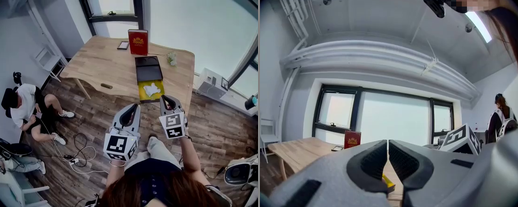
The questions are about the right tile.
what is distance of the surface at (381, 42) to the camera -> 0.71 metres
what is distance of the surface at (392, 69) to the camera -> 1.16 metres
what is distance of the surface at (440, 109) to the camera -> 1.65 metres
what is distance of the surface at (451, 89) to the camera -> 1.47 metres
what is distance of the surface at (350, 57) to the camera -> 0.86 metres
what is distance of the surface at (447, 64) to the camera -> 1.72 metres
